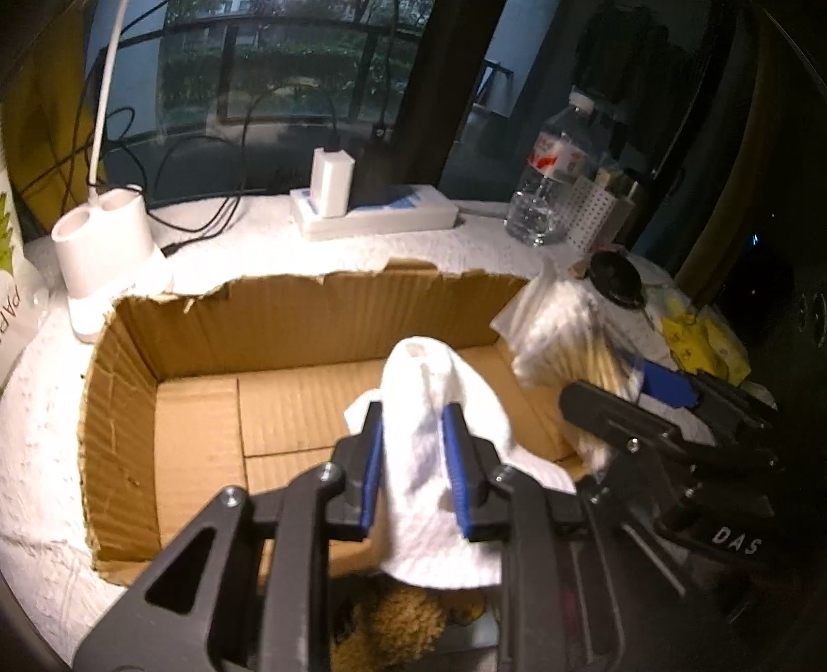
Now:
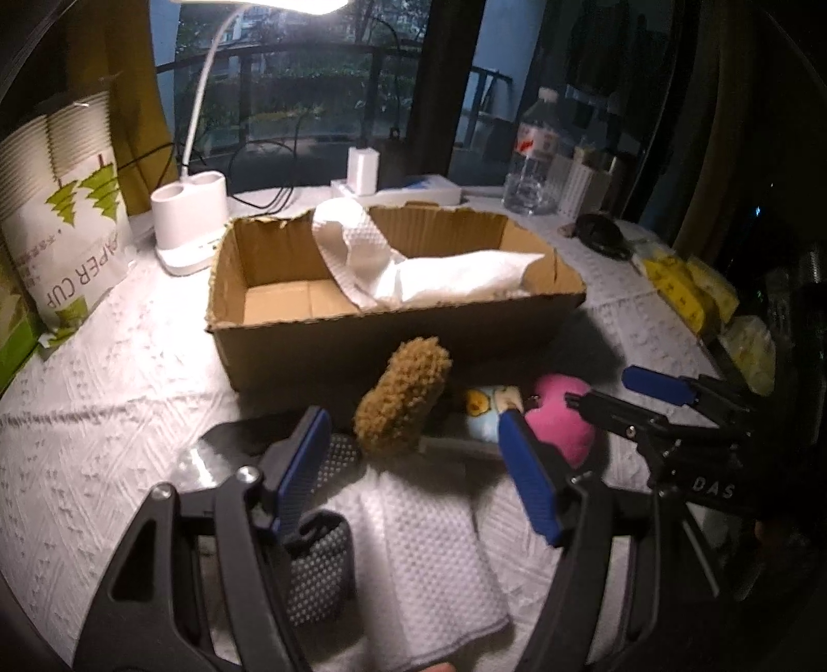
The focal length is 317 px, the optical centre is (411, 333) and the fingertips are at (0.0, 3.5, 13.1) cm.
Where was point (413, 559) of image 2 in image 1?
out of view
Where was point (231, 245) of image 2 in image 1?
[117, 344]
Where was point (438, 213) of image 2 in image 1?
[434, 281]
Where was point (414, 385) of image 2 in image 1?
[392, 665]
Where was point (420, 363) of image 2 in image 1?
[402, 643]
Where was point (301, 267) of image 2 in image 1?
[227, 356]
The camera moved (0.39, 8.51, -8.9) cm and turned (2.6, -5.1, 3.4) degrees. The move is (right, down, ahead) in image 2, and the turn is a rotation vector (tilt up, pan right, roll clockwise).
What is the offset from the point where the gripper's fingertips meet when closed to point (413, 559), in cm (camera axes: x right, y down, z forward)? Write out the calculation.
Same point in image 1: out of view, so can't triangulate
Estimated depth ≈ 11.9 cm
Right of the camera ≈ 0.1 cm
Down from the camera ≈ 10.4 cm
From the fingertips = (right, down, depth) − fingertips = (0.1, 10.4, 11.9) − (0.0, 3.5, 13.1) = (0.1, 6.9, -1.2) cm
Between the fingers? no
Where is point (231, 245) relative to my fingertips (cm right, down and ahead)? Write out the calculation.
Same point in image 1: (117, 344)
Lens distortion: too large to triangulate
Estimated depth ≈ 20.3 cm
Right of the camera ≈ -13.4 cm
Down from the camera ≈ -6.6 cm
From the fingertips = (right, down, depth) − fingertips = (-13.4, -6.6, 20.3) − (0.0, 3.5, 13.1) = (-13.4, -10.1, 7.2) cm
Between the fingers? no
